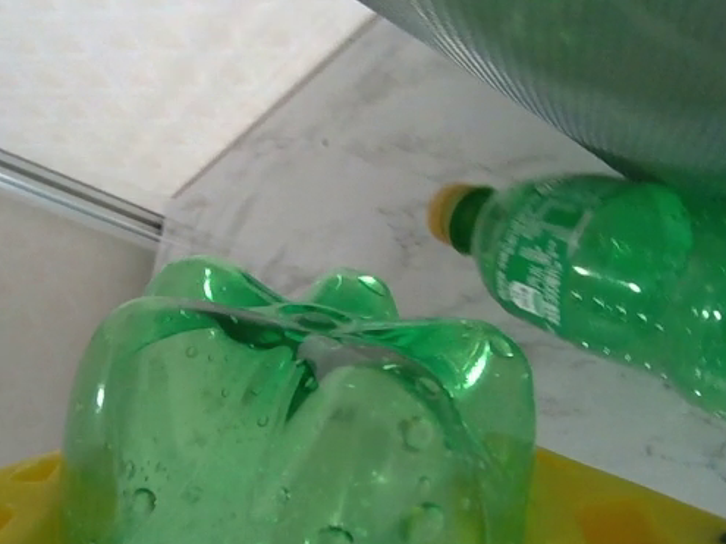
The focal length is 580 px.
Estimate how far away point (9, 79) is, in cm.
58.3
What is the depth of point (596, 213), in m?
0.18
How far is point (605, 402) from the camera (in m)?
0.22
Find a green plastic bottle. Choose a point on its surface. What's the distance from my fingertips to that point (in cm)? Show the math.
Where the fingertips would meet: pixel (282, 476), depth ≈ 9.3 cm
Green plastic bottle: pixel (625, 267), depth ≈ 17.0 cm
Forward = object depth - fingertip depth = 17.0 - 9.3 = 7.7 cm
Right of the fingertips ≈ 10.2 cm
Down from the fingertips ≈ -3.2 cm
Straight-line distance = √(forward² + right² + down²) = √(7.7² + 10.2² + (-3.2)²) = 13.2 cm
